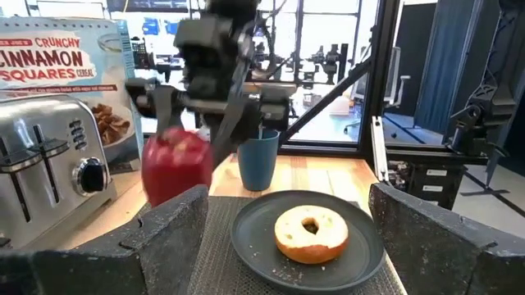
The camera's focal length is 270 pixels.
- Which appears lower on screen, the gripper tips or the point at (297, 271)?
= the point at (297, 271)
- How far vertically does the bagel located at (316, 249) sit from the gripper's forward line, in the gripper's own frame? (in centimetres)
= down by 15.6
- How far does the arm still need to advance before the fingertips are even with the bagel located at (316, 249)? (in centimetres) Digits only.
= 15.1
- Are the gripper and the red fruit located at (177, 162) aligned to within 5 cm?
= nope
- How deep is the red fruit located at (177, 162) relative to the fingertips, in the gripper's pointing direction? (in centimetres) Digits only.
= 9.1
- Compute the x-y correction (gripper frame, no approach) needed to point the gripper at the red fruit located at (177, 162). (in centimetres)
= left by 7.7; down by 2.3
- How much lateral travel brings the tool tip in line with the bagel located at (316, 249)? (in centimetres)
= right by 4.8
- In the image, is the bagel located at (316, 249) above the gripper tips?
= nope
